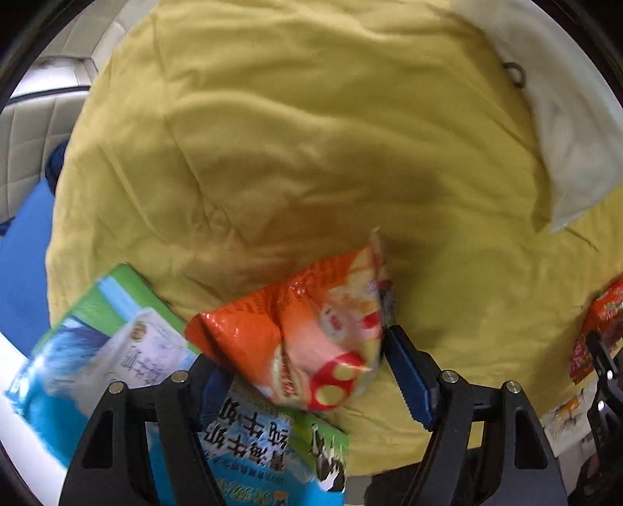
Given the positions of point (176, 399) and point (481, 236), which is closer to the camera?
point (176, 399)

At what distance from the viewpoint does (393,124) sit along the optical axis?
6.3 cm

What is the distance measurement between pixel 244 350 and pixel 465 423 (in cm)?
7.4

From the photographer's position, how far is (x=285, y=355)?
7.9 cm

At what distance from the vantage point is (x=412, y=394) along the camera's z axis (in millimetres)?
69

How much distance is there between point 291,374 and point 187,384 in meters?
0.038

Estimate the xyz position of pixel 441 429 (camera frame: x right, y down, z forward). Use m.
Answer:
(0.033, 0.044, 0.043)

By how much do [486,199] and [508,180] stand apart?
0.044 ft

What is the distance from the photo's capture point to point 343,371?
0.076 meters

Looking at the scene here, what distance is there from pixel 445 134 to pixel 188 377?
119 millimetres

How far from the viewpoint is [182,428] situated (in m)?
0.042

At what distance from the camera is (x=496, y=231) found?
0.074 m

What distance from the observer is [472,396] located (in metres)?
0.051

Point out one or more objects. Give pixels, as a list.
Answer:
- orange snack bag (296,331)
- blue-green milk carton box (249,448)

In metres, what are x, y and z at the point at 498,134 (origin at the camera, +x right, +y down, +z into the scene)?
(0.066, -0.046, 0.056)

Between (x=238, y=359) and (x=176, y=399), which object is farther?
(x=238, y=359)

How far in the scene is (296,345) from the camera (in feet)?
0.256
